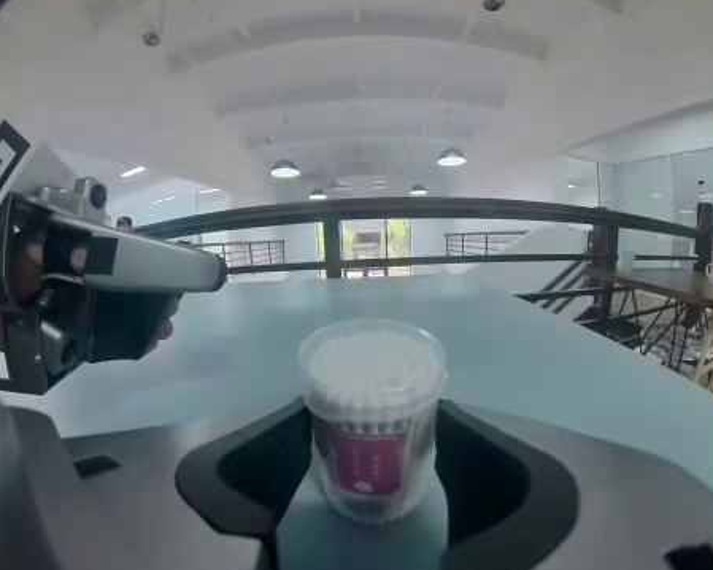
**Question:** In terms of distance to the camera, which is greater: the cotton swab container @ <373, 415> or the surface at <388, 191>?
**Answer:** The surface at <388, 191>.

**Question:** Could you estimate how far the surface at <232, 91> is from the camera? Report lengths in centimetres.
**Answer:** 326cm.

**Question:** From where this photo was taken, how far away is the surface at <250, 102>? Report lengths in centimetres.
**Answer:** 363cm.

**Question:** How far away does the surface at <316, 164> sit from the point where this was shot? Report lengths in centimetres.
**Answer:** 587cm.

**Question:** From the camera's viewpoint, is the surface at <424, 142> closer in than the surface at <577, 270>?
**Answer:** No.

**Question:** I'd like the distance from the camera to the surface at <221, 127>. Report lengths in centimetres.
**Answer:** 403cm.

